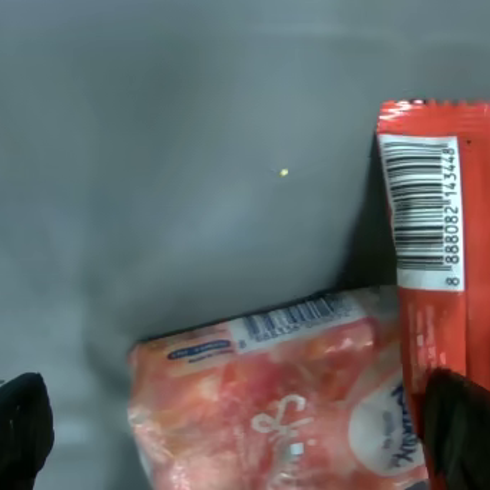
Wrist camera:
### Is the pink-orange snack packet near column 271, row 391 further than 22 mm from the axis the gripper points along? (yes/no)
no

### From the camera's view, does the red packet near column 457, row 281 sit left or right of the gripper?
right

### With respect to the picture, does the pink-orange snack packet near column 271, row 391 head down or up to reach the red packet near column 457, row 281?
up

